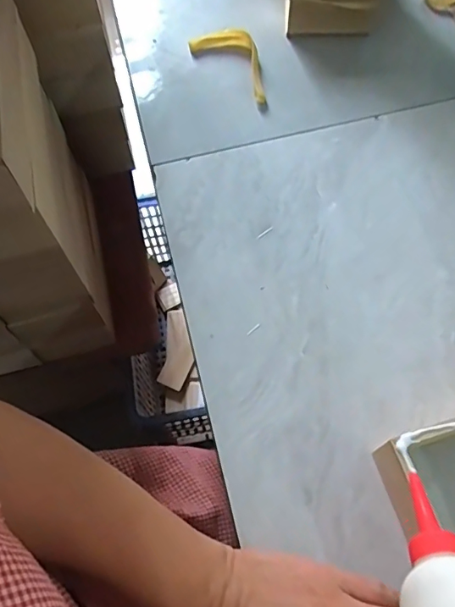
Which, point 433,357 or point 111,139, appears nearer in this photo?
point 433,357

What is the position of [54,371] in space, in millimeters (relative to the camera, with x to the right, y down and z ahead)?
(-248, 97, 690)

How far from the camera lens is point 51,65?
615 millimetres

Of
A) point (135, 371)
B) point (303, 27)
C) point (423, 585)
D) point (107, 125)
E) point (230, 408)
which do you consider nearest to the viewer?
point (423, 585)

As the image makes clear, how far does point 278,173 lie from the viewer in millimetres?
496

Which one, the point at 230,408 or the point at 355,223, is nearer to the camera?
the point at 230,408

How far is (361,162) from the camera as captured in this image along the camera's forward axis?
0.495 m

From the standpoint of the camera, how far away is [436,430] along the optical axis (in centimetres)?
32.2

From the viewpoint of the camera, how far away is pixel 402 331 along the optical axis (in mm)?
415

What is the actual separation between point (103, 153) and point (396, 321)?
0.550 meters

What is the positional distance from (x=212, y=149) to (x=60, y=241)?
18.7 centimetres

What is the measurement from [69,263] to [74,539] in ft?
0.887

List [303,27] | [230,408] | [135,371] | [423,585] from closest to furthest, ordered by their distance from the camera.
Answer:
[423,585]
[230,408]
[303,27]
[135,371]

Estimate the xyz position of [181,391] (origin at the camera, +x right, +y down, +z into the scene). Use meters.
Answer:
(-0.101, 0.195, 1.064)

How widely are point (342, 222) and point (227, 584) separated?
0.323 m

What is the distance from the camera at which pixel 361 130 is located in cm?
51.7

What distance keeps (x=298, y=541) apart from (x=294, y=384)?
0.116 metres

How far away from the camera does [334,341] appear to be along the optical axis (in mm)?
415

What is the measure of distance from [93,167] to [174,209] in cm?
36.6

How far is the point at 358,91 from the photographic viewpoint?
0.567 m

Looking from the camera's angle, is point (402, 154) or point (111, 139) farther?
point (111, 139)

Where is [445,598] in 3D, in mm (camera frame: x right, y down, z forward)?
(103, 140, 229)

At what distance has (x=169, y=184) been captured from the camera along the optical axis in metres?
0.491
